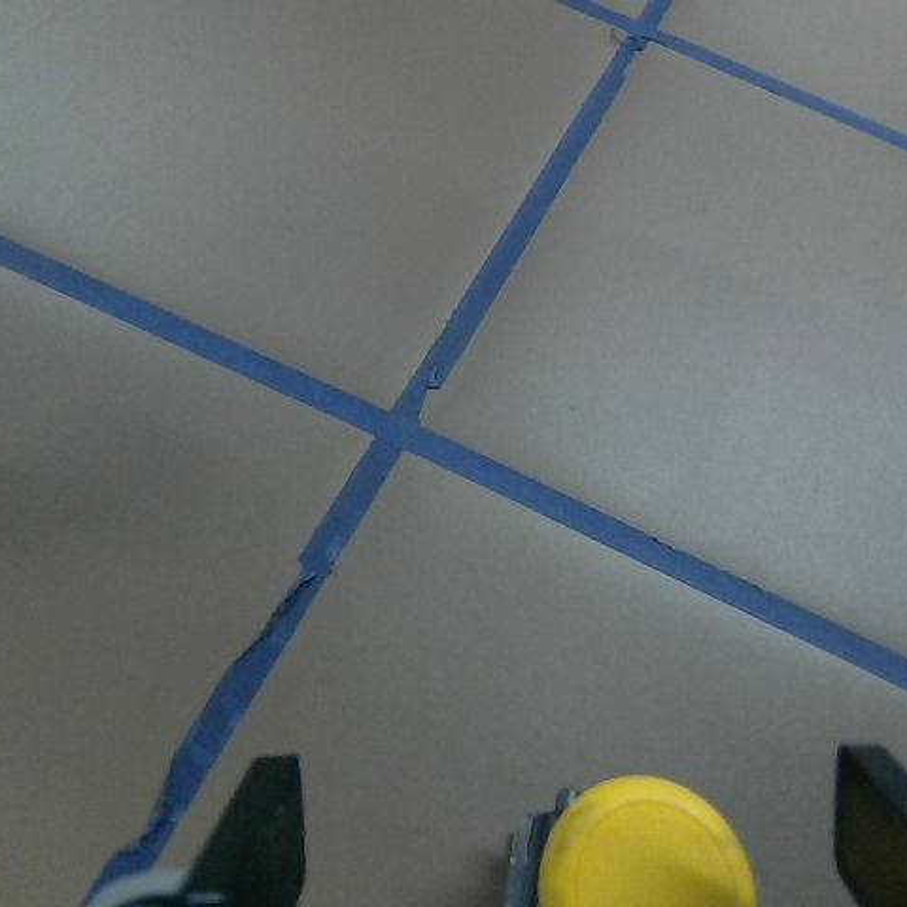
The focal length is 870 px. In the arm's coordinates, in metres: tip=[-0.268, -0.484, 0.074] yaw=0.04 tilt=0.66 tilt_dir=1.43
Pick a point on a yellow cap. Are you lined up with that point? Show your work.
Yellow cap: at (649, 855)
Where the gripper would land if it went straight down: (506, 838)
Error right in the picture ≈ 0.012 m
Error up in the picture ≈ -0.014 m
Picture right, in the arm's axes = (cos(yaw), sin(yaw)) = (cos(0.04), sin(0.04)) = (0.999, 0.040)
Picture up, in the arm's axes = (-sin(yaw), cos(yaw)) = (-0.040, 0.999)
Move = error right × picture right + error up × picture up = 0.012 × (0.999, 0.040) + (-0.014) × (-0.040, 0.999) = (0.013, -0.014) m
New position = tip + move = (-0.268, -0.484) + (0.013, -0.014) = (-0.255, -0.498) m
Length of the move = √(0.013² + (-0.014)²) = 0.019 m
Lined up (within 0.02 m)? 0.019 < 0.02, so yes
